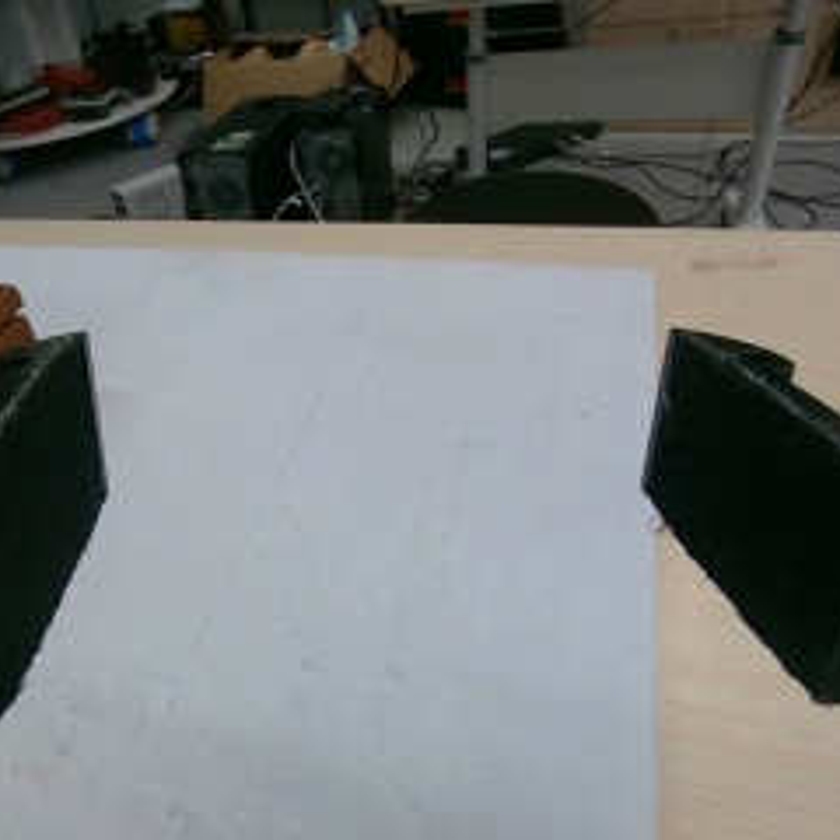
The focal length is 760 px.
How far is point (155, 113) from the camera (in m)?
2.959
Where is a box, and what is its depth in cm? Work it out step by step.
Position in the image: (271, 64)
Edge pixels: (203, 82), (404, 55)
Span in pixels = √((404 − 203)² + (82 − 55)²) = 203 px
Actual span ≈ 66.9 cm
Depth = focal length × actual span ÷ span in pixels = 760 × 66.9 ÷ 203 = 250.5 cm
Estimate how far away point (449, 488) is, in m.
0.255
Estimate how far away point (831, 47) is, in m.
1.998
